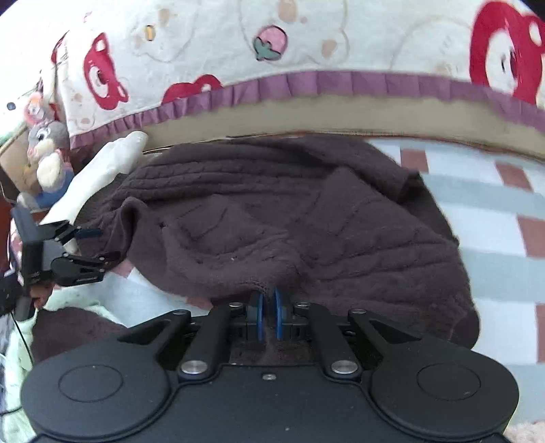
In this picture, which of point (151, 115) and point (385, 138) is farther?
point (151, 115)

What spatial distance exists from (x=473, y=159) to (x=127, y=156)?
77.0 centimetres

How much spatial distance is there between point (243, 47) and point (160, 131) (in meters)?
0.343

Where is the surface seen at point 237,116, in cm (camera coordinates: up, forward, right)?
(24.6, 47.9, -6.4)

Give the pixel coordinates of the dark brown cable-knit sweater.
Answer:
(307, 218)

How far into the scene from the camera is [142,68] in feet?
1.477

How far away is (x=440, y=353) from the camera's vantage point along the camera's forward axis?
0.178ft

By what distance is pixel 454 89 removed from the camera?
25.8 centimetres

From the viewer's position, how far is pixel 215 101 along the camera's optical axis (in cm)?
46.5

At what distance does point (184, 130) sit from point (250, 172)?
32.5cm

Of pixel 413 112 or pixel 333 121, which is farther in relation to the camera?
pixel 333 121

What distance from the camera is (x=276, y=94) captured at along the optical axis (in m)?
0.405

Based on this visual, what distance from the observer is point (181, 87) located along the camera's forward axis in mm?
463

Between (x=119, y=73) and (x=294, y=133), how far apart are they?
0.495 m

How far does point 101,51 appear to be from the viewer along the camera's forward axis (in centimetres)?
43.6

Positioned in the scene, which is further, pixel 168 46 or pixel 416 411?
pixel 168 46

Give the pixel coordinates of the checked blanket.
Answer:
(494,239)

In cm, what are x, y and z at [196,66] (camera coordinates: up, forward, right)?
(33.9, 41.3, -14.6)

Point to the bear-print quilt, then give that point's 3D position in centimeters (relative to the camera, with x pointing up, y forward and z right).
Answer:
(307, 44), at (30.1, 31.4, 6.1)

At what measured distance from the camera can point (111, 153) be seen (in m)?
0.557
